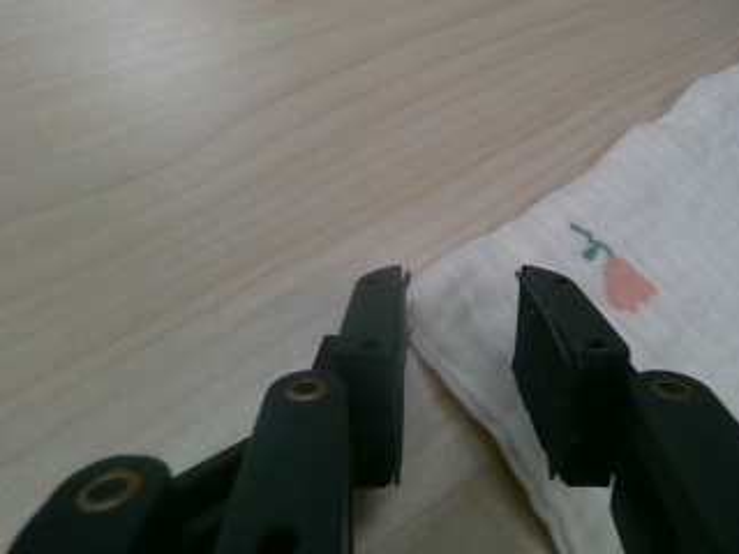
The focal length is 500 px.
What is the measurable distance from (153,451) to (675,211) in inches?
5.96

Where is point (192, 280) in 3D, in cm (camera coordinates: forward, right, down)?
(11.4, -3.9, 0.1)

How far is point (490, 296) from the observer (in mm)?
103

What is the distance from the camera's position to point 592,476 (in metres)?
0.072

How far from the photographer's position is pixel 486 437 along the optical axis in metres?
0.100

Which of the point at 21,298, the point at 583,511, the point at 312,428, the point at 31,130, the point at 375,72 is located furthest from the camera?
the point at 375,72

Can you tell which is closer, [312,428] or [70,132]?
[312,428]

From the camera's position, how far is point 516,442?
3.75 inches

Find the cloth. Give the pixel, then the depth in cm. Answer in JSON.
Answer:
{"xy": [733, 266], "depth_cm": 13.8}

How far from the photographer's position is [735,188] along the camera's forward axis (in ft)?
0.511

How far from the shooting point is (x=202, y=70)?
5.76 inches

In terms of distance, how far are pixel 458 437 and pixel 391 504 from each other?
0.062 feet

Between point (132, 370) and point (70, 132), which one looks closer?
point (132, 370)

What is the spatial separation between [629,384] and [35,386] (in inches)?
4.08

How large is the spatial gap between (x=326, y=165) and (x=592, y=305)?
0.082 m

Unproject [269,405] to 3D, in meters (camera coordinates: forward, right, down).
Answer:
(0.067, -0.013, 0.017)

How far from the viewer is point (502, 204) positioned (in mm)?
140

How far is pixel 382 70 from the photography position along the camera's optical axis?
160 millimetres
